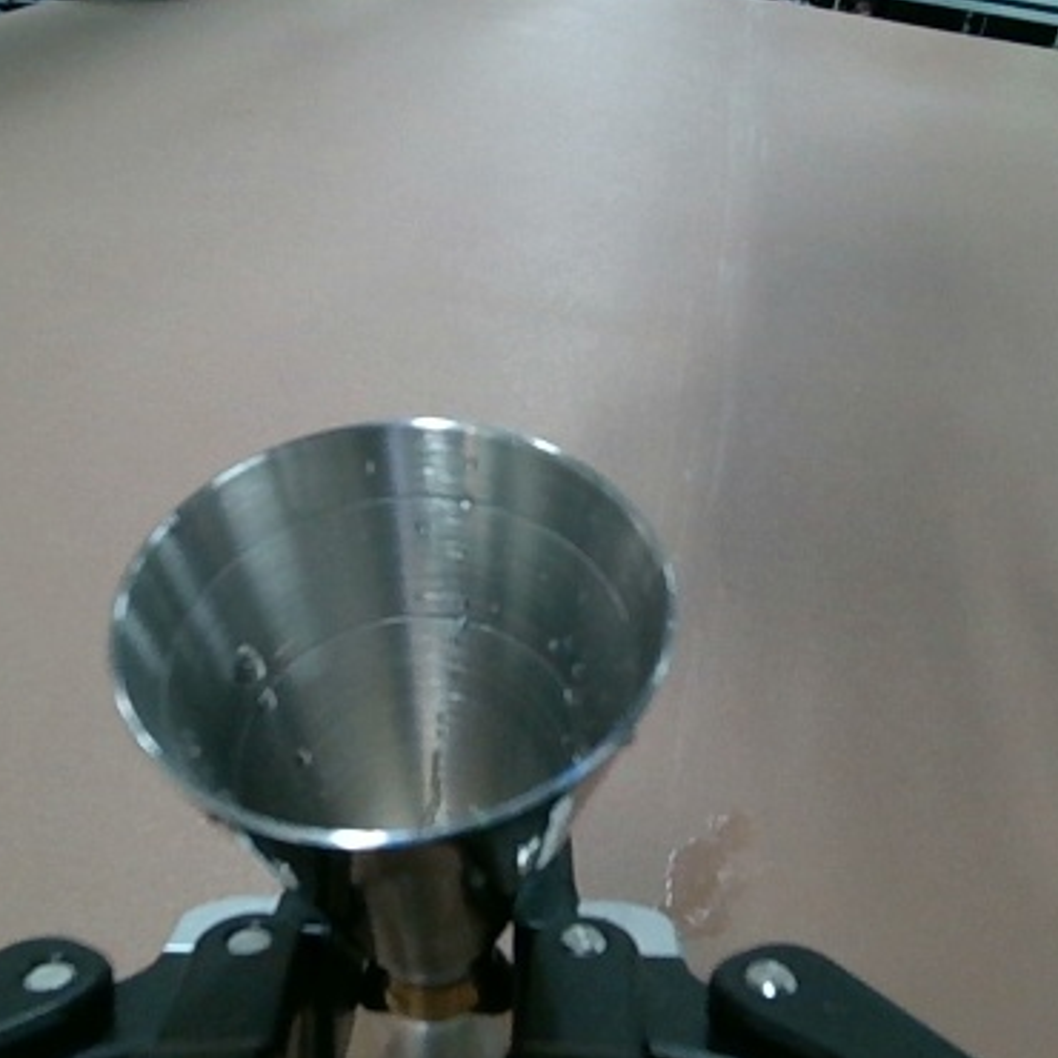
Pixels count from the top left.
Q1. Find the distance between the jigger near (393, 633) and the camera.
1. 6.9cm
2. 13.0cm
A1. 2.

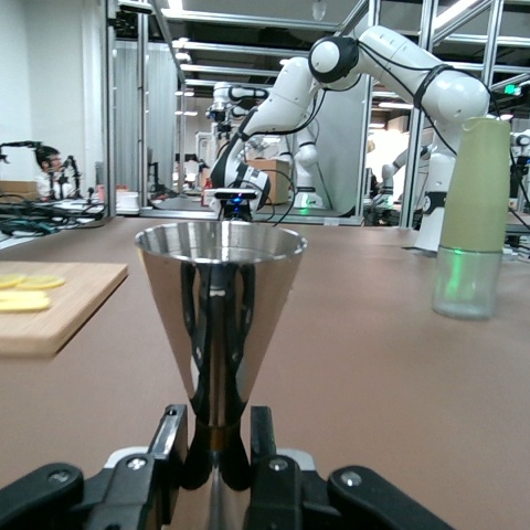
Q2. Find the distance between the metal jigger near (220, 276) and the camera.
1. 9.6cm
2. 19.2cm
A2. 1.

